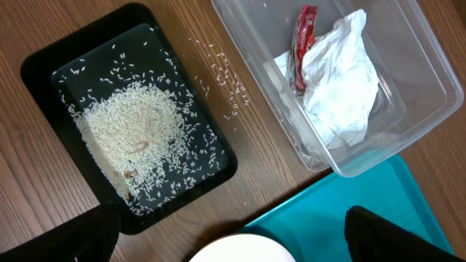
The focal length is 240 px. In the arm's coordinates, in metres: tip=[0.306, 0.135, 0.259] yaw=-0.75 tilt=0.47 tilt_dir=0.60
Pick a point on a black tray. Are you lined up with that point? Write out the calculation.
Black tray: at (128, 26)
Spot straight below the gripper: (214, 155)
Error right in the image ~ -0.127 m
Error up in the image ~ 0.186 m
Image right, in the arm's axes = (cos(yaw), sin(yaw)) = (cos(-0.75), sin(-0.75)) = (0.732, -0.682)
Image up, in the arm's axes = (-sin(yaw), cos(yaw)) = (0.682, 0.732)
Move = error right * image right + error up * image up = -0.127 * (0.732, -0.682) + 0.186 * (0.682, 0.732) = (0.034, 0.223) m
Goal = tip + move = (0.306, 0.135) + (0.034, 0.223) = (0.340, 0.358) m
Distance to move = sqrt(0.034**2 + 0.223**2) = 0.226 m
Lined up (within 0.02 m)? 0.226 >= 0.02, so no
